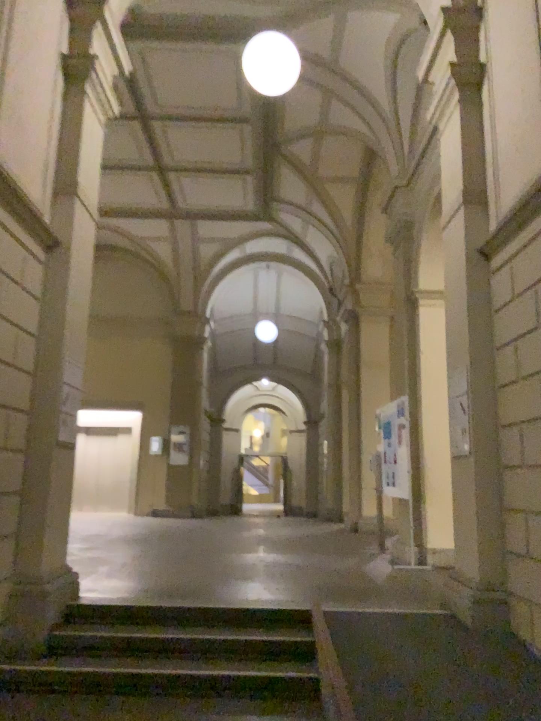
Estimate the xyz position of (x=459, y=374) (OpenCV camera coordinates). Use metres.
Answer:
(1.52, 0.17, 4.80)

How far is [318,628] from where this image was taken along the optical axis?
12.6ft

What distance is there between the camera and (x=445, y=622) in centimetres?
399

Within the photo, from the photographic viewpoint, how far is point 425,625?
12.9 feet

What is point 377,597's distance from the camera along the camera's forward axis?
4473 mm

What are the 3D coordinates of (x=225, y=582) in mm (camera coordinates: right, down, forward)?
(-359, 1884, 4926)

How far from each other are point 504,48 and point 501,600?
12.5 ft

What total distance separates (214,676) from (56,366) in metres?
2.39

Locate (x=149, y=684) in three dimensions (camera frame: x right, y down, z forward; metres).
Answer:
(-0.75, 2.07, 3.76)

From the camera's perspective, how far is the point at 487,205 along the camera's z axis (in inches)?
178

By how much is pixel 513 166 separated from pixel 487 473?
2.21m

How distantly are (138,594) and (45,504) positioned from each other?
1.06 m

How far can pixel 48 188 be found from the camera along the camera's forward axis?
183 inches

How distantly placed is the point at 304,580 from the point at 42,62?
444 cm

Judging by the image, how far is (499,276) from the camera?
14.2 feet

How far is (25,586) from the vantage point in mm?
4035

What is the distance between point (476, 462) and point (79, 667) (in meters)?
3.04

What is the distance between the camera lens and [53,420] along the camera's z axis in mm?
4387
